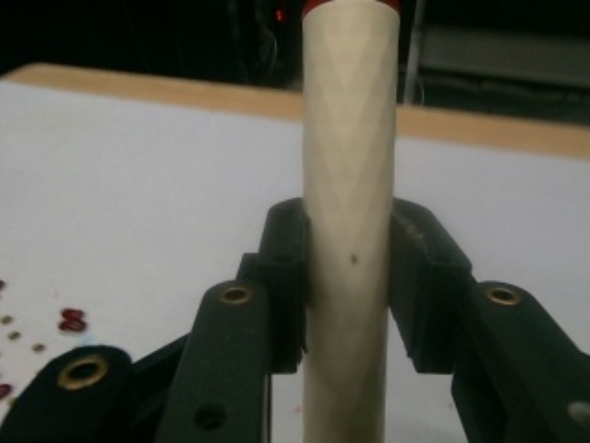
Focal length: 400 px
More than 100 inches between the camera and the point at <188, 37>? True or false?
false
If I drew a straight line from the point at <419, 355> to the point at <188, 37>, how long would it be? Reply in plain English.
A straight line from the point at <419, 355> to the point at <188, 37> would be 65.5 inches long.
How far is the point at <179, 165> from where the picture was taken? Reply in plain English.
The range from the camera to the point at <179, 165> is 14.4 inches.
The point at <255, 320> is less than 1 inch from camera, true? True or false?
false
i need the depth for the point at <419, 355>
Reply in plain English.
The range from the camera to the point at <419, 355> is 3.1 inches.
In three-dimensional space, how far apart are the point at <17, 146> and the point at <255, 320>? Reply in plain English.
The actual distance between the point at <17, 146> and the point at <255, 320> is close to 17.8 inches.
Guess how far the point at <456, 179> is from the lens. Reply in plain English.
Along the camera's viewing axis, the point at <456, 179> is 12.6 inches out.
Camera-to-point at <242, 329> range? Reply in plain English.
The depth at the point at <242, 329> is 2.5 inches.
